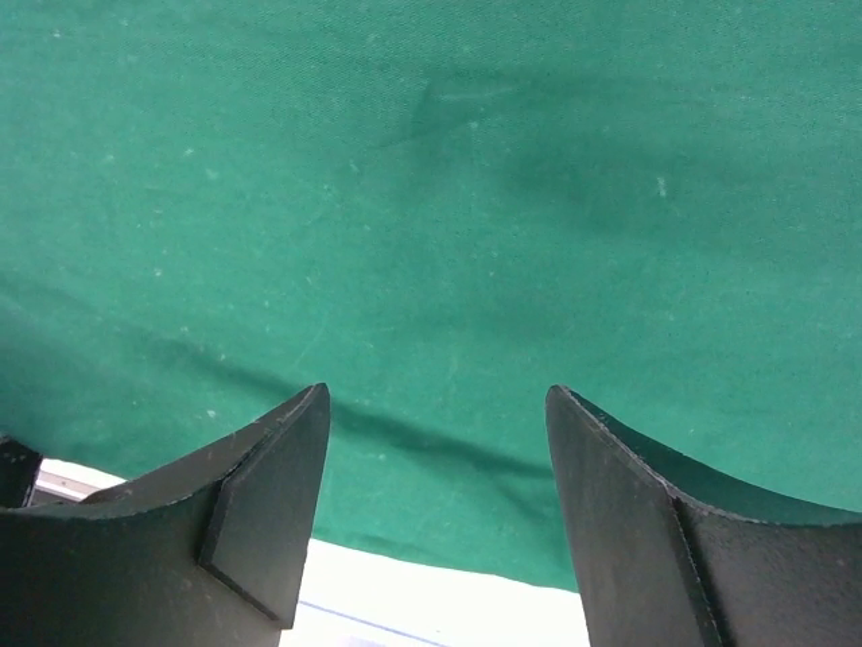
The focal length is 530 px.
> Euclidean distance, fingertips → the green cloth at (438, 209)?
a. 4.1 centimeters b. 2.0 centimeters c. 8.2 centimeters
c
